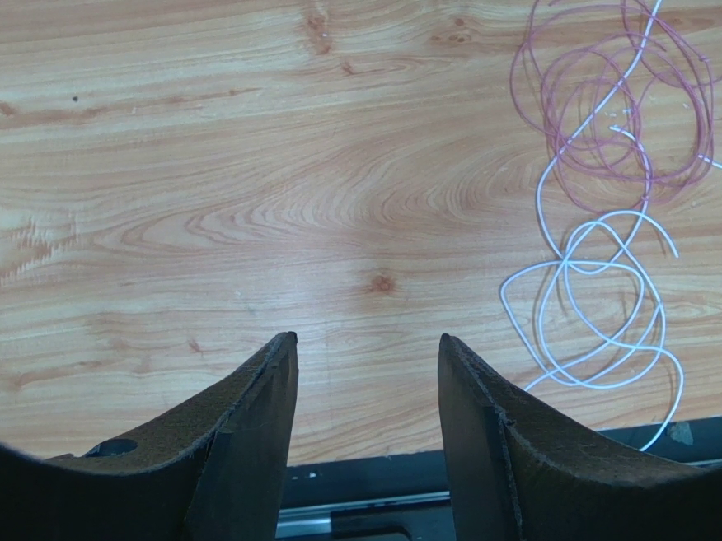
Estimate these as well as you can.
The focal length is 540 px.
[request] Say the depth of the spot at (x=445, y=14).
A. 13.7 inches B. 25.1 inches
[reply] A
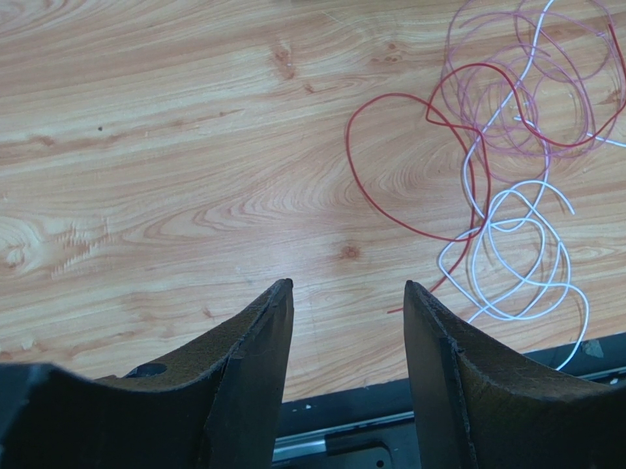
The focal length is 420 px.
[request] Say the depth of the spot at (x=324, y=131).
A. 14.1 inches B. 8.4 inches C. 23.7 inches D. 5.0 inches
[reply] A
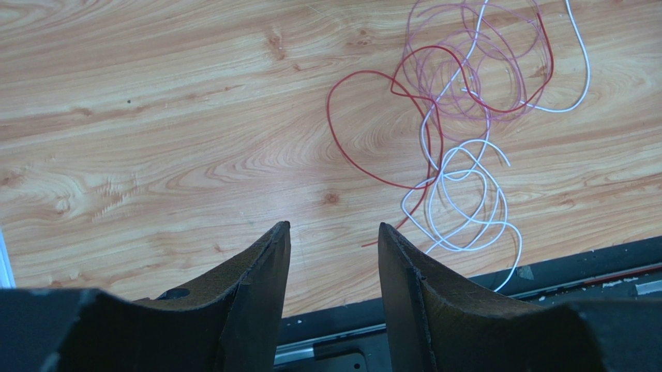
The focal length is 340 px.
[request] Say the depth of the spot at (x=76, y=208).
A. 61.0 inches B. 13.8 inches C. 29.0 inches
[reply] B
